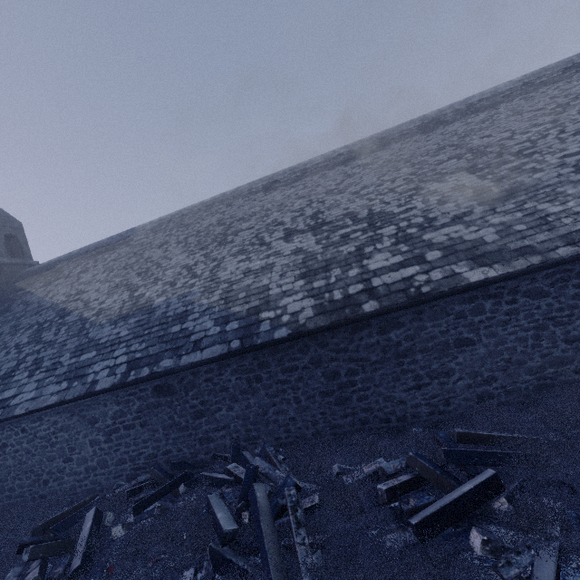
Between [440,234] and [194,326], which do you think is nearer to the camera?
[440,234]

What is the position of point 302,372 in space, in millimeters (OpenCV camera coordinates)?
(279, 1874, 6625)

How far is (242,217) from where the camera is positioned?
37.2 ft

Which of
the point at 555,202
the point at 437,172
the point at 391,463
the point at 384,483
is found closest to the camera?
the point at 384,483

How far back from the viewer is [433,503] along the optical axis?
404cm

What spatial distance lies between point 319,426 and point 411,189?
7.20 meters

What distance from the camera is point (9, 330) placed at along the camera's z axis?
11.3 m

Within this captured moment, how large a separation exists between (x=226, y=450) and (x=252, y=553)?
278 centimetres

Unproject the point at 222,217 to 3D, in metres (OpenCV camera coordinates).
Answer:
(-2.79, -2.97, 11.97)

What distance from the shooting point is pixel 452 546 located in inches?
140

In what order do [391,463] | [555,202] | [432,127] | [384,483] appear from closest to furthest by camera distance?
[384,483]
[391,463]
[555,202]
[432,127]

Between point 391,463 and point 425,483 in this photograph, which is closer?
point 425,483

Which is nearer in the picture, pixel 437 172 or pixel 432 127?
pixel 437 172

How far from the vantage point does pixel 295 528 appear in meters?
4.11

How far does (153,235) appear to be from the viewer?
13117mm

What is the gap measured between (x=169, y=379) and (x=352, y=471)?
4.75m

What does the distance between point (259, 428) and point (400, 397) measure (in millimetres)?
3293

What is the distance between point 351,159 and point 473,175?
506cm

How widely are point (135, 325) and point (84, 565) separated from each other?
209 inches

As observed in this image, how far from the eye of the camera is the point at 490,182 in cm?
779

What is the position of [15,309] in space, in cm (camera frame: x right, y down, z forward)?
(-1172, 83, 1240)

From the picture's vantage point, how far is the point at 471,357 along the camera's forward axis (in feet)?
19.7

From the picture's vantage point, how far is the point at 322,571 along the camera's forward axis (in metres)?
3.57
